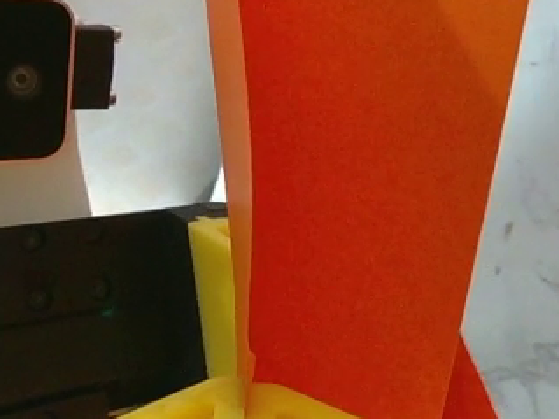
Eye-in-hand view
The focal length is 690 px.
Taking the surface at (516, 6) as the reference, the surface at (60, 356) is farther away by 2.5 inches.
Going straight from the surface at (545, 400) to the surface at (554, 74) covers 4.6 inches.
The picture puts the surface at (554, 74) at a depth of 10.2 inches.
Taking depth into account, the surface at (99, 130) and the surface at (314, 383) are 22.3 inches apart.
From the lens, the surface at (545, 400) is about 9.6 inches away.
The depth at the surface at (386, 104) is 4.4 inches.
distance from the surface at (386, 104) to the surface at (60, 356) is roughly 4.2 inches
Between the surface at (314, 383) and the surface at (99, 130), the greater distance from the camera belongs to the surface at (99, 130).
